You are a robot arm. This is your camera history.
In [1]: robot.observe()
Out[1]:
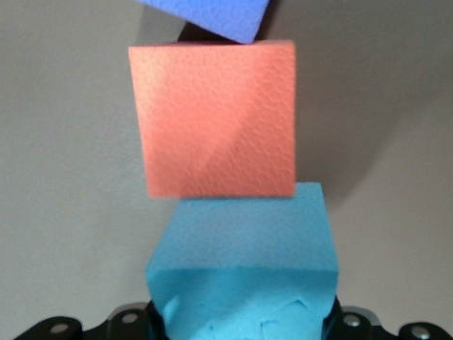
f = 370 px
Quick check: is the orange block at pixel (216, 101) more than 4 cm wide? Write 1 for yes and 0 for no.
1
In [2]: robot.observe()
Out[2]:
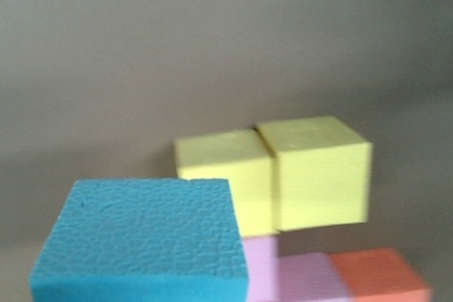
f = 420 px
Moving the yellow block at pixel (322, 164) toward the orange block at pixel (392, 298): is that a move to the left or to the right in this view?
right
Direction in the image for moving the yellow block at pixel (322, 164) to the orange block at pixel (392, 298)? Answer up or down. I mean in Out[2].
down
